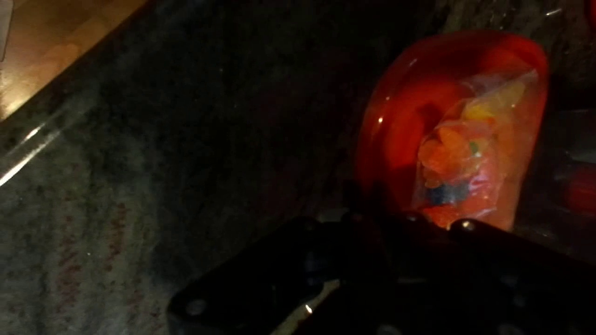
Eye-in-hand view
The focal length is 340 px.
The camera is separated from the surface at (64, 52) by 15.3 cm.
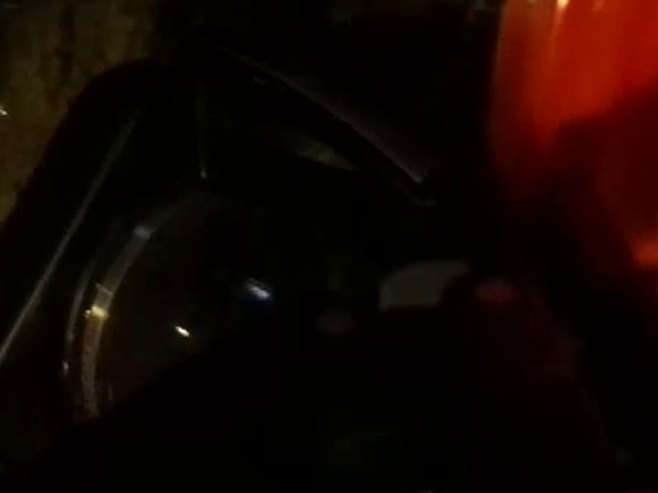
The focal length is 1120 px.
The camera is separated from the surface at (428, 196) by 40.3 cm.
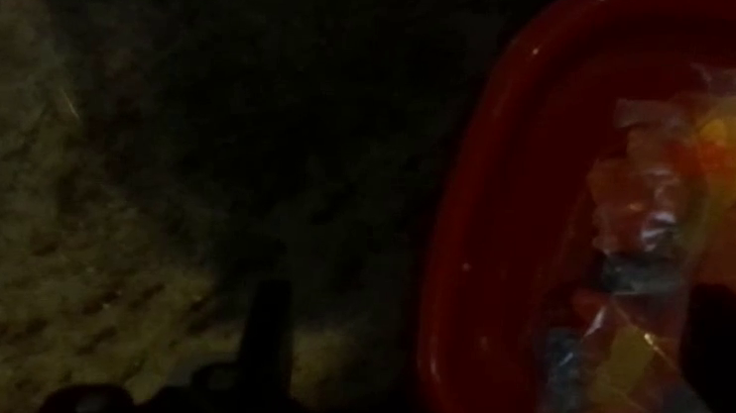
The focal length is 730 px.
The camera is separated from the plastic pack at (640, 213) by 20.4 cm.
